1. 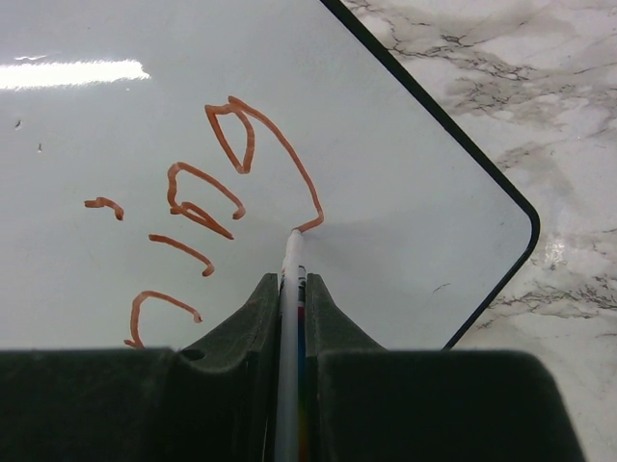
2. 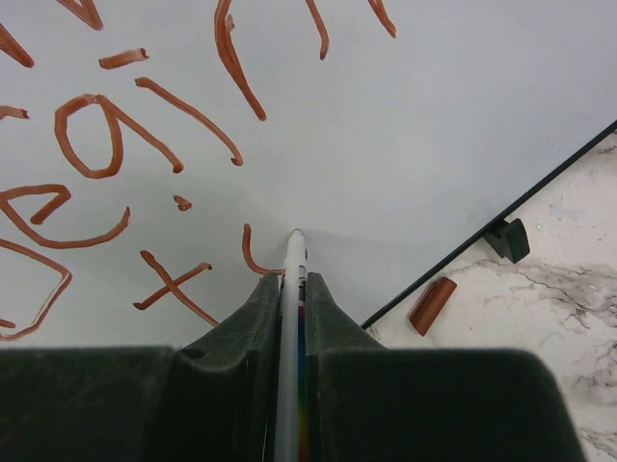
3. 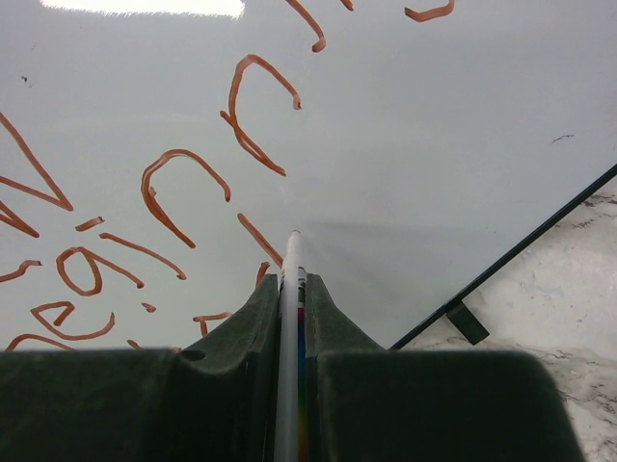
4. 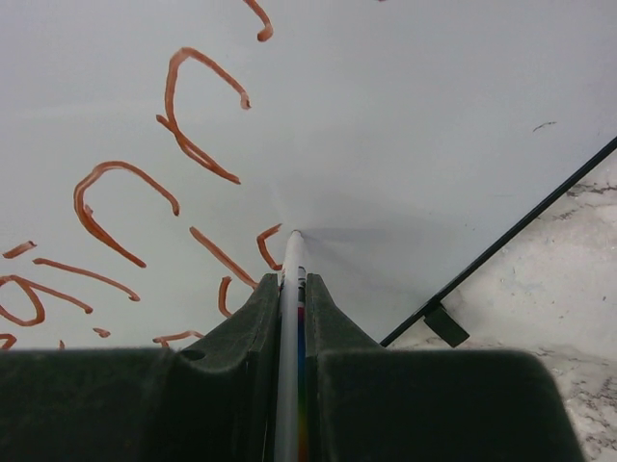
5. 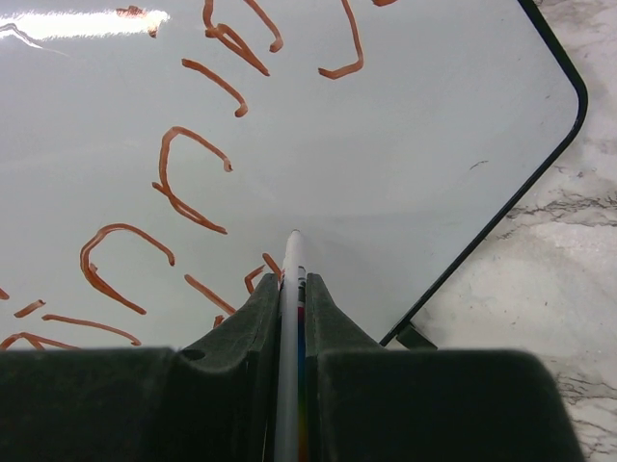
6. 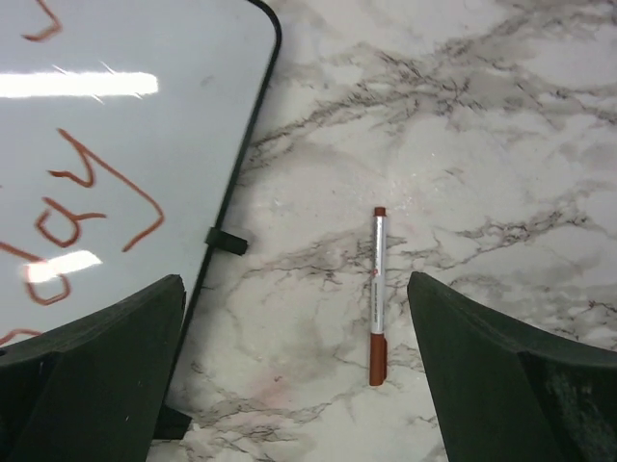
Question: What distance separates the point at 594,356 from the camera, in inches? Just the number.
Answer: 2.9

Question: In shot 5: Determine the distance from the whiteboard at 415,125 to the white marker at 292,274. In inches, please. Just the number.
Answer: 4.5

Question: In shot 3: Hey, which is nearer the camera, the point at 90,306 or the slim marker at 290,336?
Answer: slim marker at 290,336

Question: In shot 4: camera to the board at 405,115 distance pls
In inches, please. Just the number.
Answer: 6.7

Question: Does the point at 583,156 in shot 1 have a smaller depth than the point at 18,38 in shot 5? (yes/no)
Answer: No.

